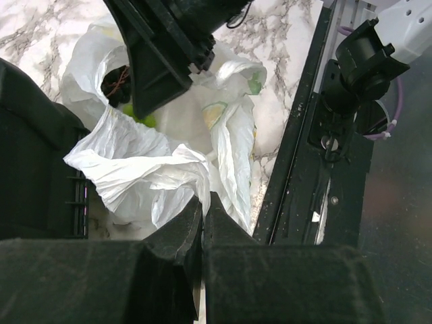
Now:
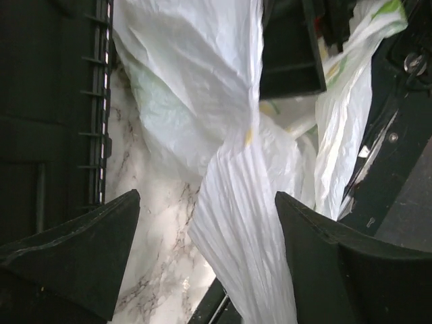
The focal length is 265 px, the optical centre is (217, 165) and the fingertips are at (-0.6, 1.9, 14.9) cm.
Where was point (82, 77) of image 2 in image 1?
[66, 191]
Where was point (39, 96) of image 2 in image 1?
[35, 207]
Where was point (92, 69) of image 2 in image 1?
[75, 184]
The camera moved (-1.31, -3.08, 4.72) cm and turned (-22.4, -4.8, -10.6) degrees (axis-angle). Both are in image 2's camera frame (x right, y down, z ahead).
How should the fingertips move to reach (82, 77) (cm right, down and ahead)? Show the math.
Match in image 1: (66, 191)
Lens distortion: small, but there's too little parallax to triangulate reliably
Depth by eye ≈ 19.1 cm
Right of the camera ≈ -9.9 cm
Down from the camera ≈ -6.4 cm
From the fingertips = (right, down, depth) − fingertips = (-9.9, -6.4, 19.1) − (-0.6, 1.9, 14.9) = (-9.3, -8.3, 4.2) cm
Between the fingers? no
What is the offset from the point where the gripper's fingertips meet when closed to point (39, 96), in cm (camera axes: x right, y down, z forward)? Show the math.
Match in image 1: (35, 207)
Lens distortion: too large to triangulate
Depth by eye ≈ 15.5 cm
Right of the camera ≈ -10.6 cm
Down from the camera ≈ -4.1 cm
From the fingertips = (right, down, depth) − fingertips = (-10.6, -4.1, 15.5) − (-0.6, 1.9, 14.9) = (-10.0, -6.0, 0.6) cm
Between the fingers? no
